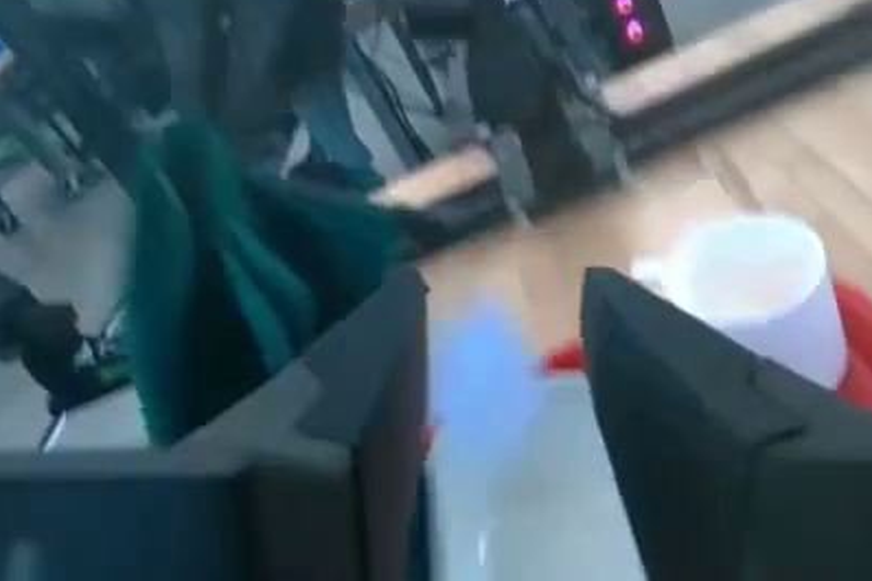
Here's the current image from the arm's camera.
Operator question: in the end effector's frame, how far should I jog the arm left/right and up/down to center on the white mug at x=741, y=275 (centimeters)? To center the white mug at x=741, y=275 on the tool axis, the gripper moves 15.6 cm right and 13.4 cm down.
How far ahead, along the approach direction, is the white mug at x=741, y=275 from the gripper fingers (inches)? Approximately 10.6 in.
